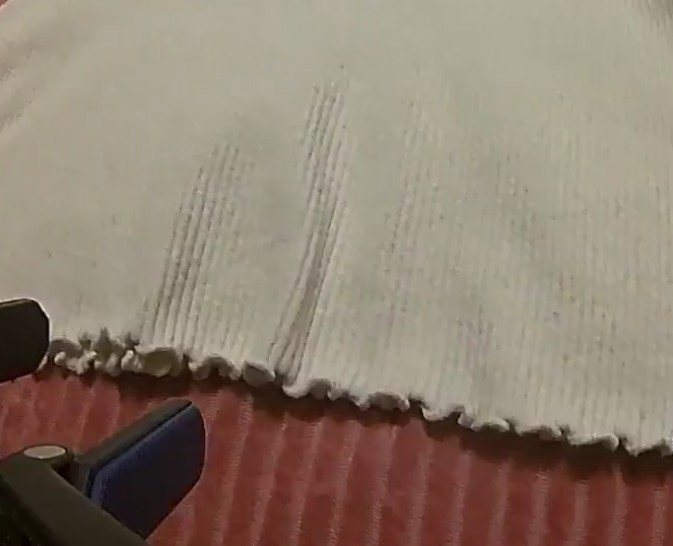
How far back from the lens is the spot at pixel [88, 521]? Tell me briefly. About 0.075 meters.
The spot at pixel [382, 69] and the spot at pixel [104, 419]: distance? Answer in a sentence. It comes to 0.173 meters.
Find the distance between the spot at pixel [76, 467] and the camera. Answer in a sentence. That's 0.101 meters.
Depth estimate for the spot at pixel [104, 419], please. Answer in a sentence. It's 0.261 meters away.
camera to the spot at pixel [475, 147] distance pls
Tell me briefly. Depth: 0.269 meters.
